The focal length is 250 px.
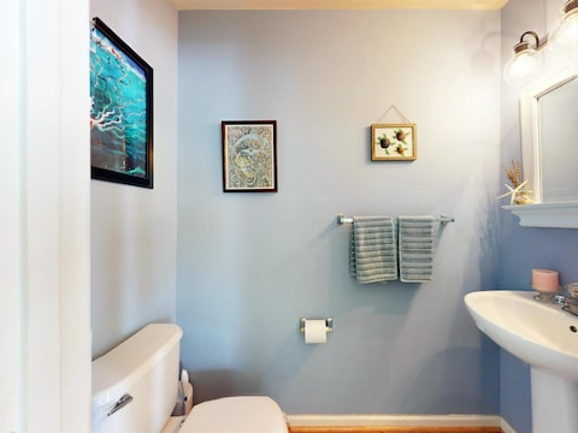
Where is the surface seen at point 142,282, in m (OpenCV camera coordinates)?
(-0.67, 0.31, 1.25)

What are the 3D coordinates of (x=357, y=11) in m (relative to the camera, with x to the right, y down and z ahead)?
(0.41, -1.20, 1.44)

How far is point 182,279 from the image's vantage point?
5.13 ft

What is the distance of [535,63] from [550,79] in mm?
126

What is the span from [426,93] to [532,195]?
79 cm

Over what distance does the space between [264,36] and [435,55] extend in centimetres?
101

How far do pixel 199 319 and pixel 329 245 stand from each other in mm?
884

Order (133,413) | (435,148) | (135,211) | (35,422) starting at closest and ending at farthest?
(35,422) < (133,413) < (135,211) < (435,148)

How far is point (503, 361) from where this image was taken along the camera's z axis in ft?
4.44

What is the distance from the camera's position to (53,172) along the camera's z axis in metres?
0.41

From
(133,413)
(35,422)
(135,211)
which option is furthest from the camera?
(135,211)

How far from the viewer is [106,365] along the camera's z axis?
3.01 feet

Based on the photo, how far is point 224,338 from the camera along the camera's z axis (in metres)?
1.54

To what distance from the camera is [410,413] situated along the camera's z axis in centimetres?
142

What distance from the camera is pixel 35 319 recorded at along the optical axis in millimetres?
373

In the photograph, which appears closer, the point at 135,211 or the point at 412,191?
the point at 135,211

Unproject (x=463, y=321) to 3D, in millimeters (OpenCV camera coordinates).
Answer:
(1034, 620, 1402)

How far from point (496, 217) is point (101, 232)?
76.8 inches

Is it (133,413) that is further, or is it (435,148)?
(435,148)

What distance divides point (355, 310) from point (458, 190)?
94 cm

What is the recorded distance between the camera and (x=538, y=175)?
113 cm

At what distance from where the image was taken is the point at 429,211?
4.72 feet
